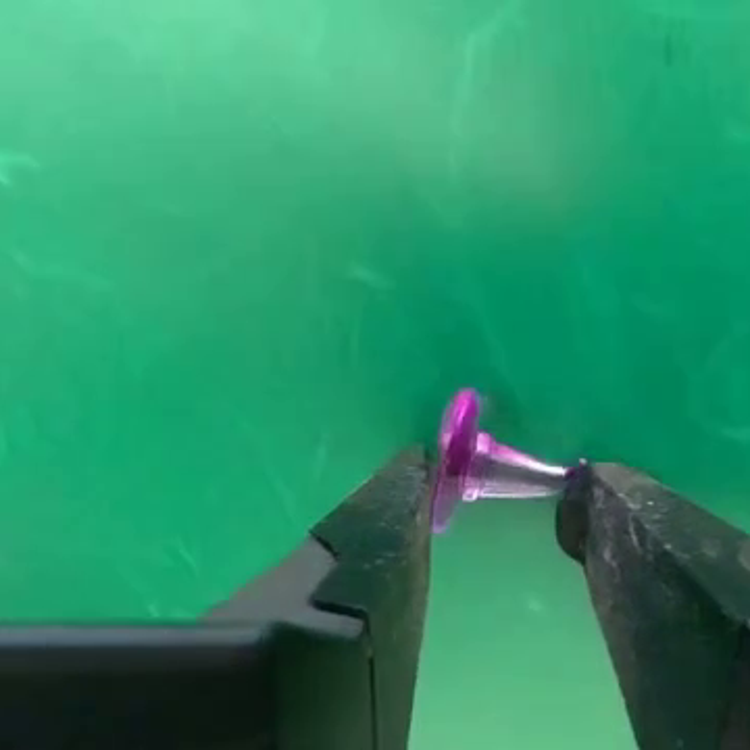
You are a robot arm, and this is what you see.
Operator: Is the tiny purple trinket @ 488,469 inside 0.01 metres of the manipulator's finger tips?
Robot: No
